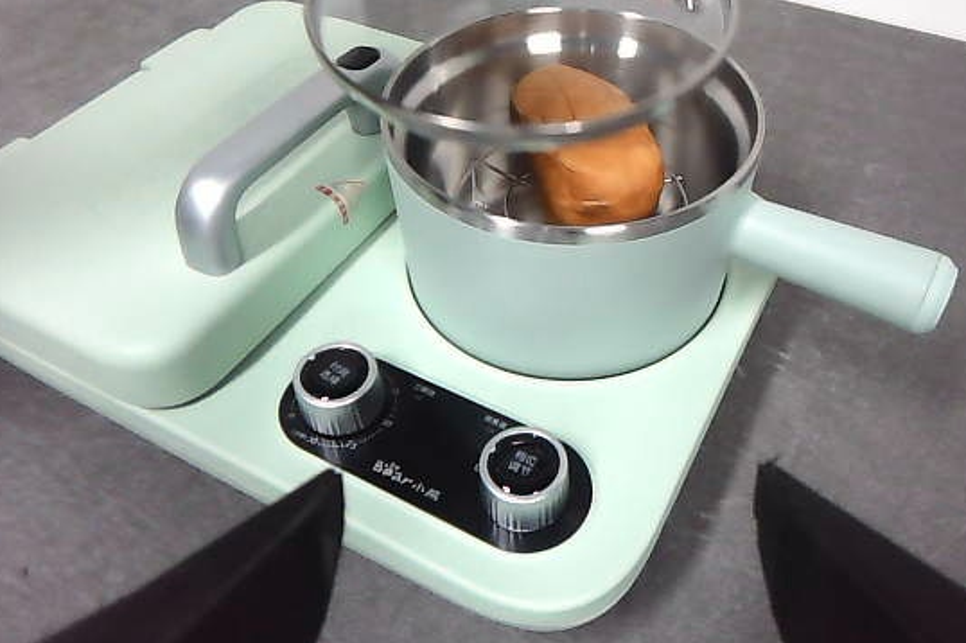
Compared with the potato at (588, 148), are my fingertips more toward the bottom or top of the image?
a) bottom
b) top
a) bottom
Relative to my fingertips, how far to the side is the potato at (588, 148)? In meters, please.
Right: 0.016 meters.
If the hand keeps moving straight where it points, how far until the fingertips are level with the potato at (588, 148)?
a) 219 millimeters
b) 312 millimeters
a) 219 millimeters
